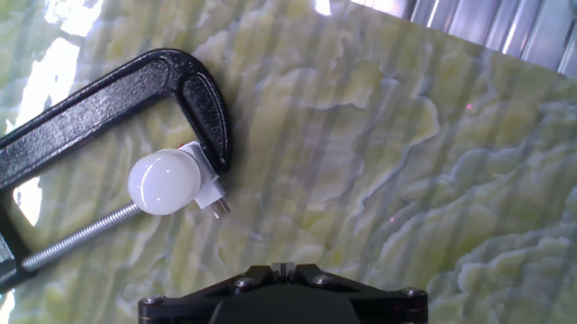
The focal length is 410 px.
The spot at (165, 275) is 0.0 cm above the work surface.
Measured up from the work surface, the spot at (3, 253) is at 1.9 cm.
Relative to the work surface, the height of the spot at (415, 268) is 0.0 cm.
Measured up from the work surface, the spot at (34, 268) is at 1.6 cm.
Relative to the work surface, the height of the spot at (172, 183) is 10.0 cm.
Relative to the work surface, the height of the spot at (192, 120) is 1.8 cm.
